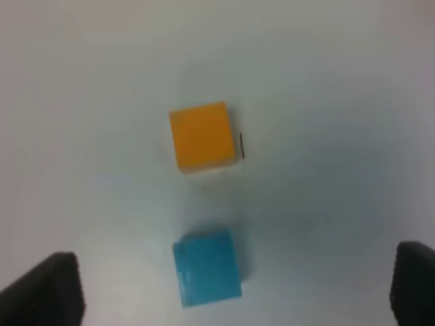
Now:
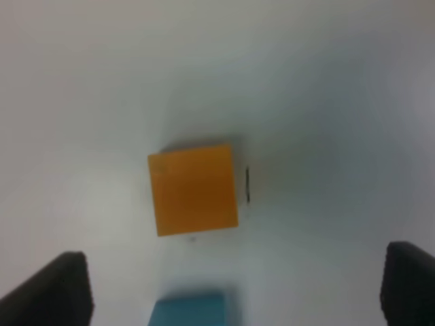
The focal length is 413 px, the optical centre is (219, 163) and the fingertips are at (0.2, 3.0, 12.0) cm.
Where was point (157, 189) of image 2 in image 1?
[176, 133]
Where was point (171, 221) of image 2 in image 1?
[187, 155]
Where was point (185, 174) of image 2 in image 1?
[195, 122]
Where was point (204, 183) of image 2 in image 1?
[209, 128]
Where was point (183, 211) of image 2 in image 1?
[195, 148]
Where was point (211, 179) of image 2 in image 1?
[213, 125]
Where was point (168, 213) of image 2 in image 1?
[184, 150]
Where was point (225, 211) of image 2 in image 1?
[225, 146]
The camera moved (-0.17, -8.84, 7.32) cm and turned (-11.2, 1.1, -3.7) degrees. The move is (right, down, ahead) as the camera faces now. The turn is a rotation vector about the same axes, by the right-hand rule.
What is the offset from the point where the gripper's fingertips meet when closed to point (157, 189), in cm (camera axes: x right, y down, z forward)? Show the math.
Match in image 1: (176, 133)
Lens distortion: small
Without the rotation = (176, 133) rotated by (11.2, -1.1, 3.7) degrees = (171, 46)
Shift in y = 46 − 189 = -143 px
Pixels from centre = 46 − 163 = -117 px
Depth = (focal length × move down − pixels from centre × move ahead) ÷ shift = (413 × (-8.84) − (-117) × 7.32) ÷ (-143) = (-3650.92 − (-856.44)) ÷ (-143) = -2794.48 ÷ (-143) = 19.5 cm
Right of the camera = (x − centre x) × depth ÷ focal length = (157 − 219) × 19.5 ÷ 413 = -2.9 cm
Down from the camera = (y − centre y) × depth ÷ focal length = (189 − 163) × 19.5 ÷ 413 = 1.2 cm
Offset = (right, down, depth) − fingertips = (-2.9, 1.2, 19.5) − (0.2, 3.0, 12.0) = (-3.1, -1.8, 7.5) cm
Between the fingers? no
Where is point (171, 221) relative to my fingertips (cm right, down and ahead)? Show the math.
Match in image 1: (187, 155)
Lens distortion: small
Without the rotation = (187, 155) rotated by (11.2, -1.1, 3.7) degrees = (181, 70)
Shift in y = 70 − 221 = -151 px
Pixels from centre = 70 − 163 = -93 px
Depth = (focal length × move down − pixels from centre × move ahead) ÷ shift = (413 × (-8.84) − (-93) × 7.32) ÷ (-151) = (-3650.92 − (-680.76)) ÷ (-151) = -2970.16 ÷ (-151) = 19.7 cm
Right of the camera = (x − centre x) × depth ÷ focal length = (171 − 219) × 19.7 ÷ 413 = -2.3 cm
Down from the camera = (y − centre y) × depth ÷ focal length = (221 − 163) × 19.7 ÷ 413 = 2.8 cm
Offset = (right, down, depth) − fingertips = (-2.3, 2.8, 19.7) − (0.2, 3.0, 12.0) = (-2.5, -0.2, 7.7) cm
Between the fingers? no
